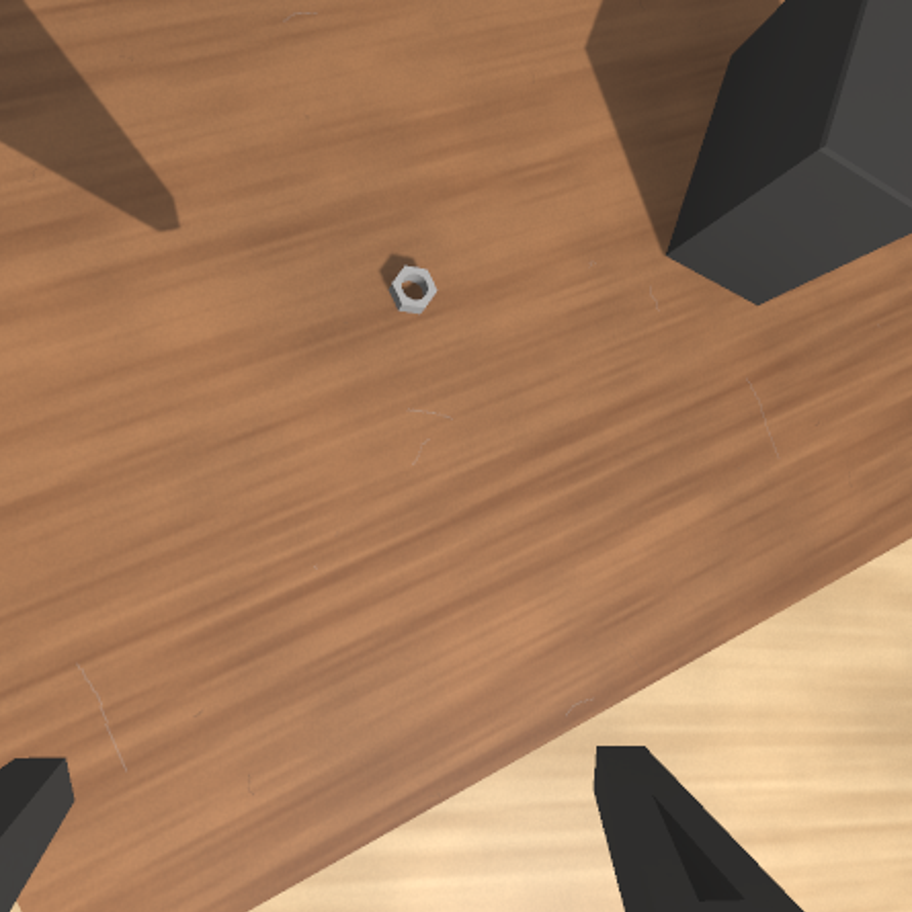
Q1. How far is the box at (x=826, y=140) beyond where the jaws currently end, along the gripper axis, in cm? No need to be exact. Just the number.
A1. 10

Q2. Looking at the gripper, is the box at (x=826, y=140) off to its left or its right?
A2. right

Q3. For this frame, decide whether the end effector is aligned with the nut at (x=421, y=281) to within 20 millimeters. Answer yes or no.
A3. no

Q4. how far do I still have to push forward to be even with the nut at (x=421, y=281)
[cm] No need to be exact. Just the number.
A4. 13

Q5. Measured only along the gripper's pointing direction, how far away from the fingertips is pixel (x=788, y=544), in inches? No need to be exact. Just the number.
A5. 5

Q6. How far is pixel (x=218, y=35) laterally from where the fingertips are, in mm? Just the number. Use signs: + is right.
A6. -40

